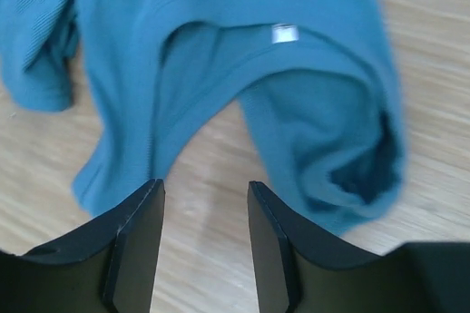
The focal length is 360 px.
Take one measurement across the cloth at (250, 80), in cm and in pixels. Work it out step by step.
Physical size ≈ 23.8 cm
Endpoints: (3, 80), (397, 80)
Apparent size = 397 - 3 = 394 px
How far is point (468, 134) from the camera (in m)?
0.188
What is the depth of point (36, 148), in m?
0.256
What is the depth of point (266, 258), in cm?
10.3
